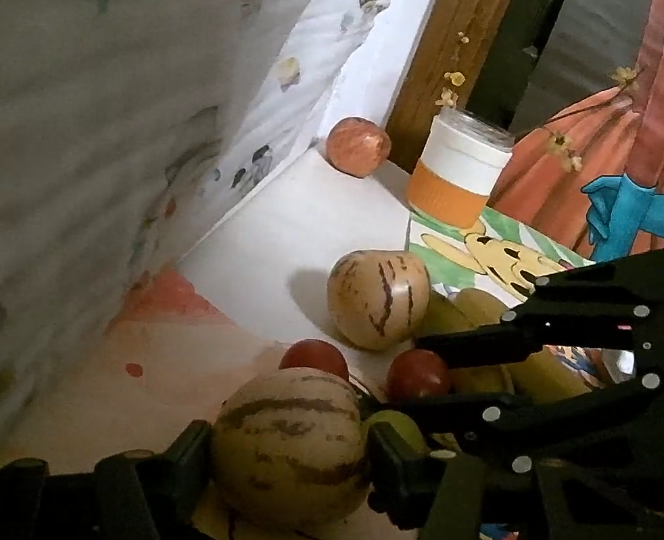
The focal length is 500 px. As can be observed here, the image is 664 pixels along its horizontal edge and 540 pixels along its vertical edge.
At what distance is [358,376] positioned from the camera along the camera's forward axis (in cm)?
23.4

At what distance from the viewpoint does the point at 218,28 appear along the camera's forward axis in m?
0.112

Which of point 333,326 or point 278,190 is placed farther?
point 278,190

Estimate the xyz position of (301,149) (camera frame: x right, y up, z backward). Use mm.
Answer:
(-28, 117, -477)

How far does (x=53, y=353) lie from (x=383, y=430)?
0.088 meters

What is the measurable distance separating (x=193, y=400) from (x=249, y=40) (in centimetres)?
12.8

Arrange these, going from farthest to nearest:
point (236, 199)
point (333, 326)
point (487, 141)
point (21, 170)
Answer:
1. point (487, 141)
2. point (333, 326)
3. point (236, 199)
4. point (21, 170)

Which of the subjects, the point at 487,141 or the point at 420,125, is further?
the point at 420,125

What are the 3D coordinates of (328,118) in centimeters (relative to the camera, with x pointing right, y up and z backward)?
(-0.2, 17.3, -55.8)

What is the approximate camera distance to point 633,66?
65.4 cm

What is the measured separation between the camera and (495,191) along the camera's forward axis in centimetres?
78.8

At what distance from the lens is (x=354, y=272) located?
23.9cm

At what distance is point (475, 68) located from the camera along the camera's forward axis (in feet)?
1.695

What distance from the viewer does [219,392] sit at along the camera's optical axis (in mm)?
190

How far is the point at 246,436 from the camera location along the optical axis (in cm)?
12.4

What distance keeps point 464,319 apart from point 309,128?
28.5cm

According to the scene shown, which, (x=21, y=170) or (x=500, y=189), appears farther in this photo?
(x=500, y=189)

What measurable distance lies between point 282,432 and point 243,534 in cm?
4.8

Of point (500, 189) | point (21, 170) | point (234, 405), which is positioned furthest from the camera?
point (500, 189)

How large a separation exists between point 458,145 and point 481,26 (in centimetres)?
17.0

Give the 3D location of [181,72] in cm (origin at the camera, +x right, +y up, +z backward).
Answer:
(-3.3, 4.6, -10.5)

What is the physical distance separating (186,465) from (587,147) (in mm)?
806

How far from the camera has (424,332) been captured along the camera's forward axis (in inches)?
10.25
